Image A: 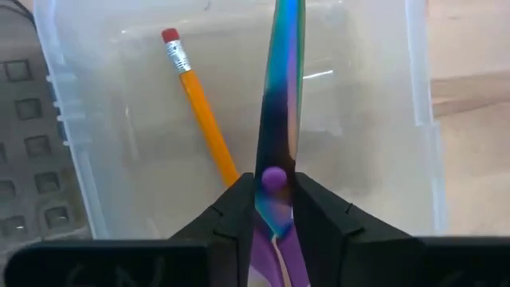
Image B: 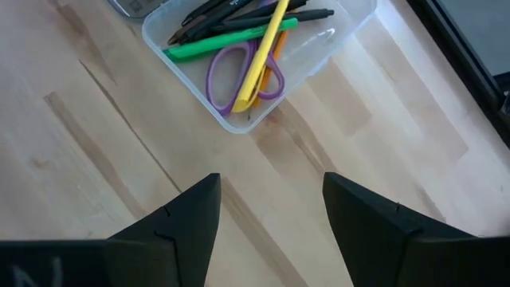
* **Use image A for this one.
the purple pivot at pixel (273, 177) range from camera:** 0.104 meters.
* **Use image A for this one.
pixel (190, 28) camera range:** 0.122 meters.
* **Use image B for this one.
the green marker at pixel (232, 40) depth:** 0.254 meters.
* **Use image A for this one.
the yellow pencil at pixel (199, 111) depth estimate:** 0.122 meters.
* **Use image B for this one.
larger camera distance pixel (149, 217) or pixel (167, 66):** Pixel (167, 66).
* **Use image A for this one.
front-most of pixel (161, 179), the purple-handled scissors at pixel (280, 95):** The purple-handled scissors at pixel (280, 95).
